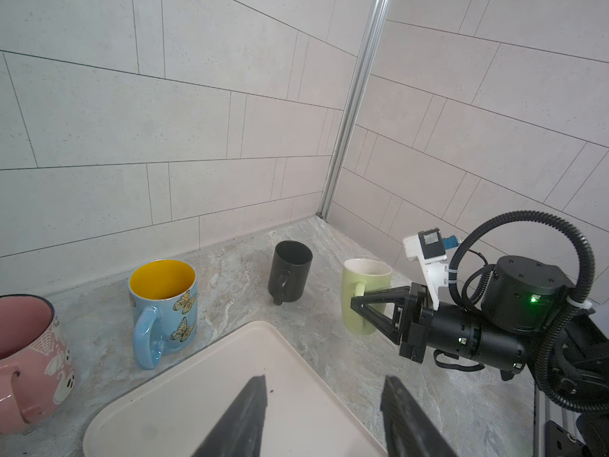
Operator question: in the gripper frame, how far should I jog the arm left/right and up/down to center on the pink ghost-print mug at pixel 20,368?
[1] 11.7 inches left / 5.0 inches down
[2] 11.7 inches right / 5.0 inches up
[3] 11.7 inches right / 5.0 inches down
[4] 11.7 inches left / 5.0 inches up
1
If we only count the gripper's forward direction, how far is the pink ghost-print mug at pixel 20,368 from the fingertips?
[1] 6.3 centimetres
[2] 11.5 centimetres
2
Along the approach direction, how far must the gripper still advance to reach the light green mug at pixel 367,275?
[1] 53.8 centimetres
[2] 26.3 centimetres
2
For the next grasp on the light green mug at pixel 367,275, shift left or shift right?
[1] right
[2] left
1
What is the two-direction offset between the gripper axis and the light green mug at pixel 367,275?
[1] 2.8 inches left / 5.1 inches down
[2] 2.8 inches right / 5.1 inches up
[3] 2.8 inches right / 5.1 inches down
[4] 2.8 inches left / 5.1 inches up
3
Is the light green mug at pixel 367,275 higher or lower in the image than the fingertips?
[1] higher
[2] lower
1
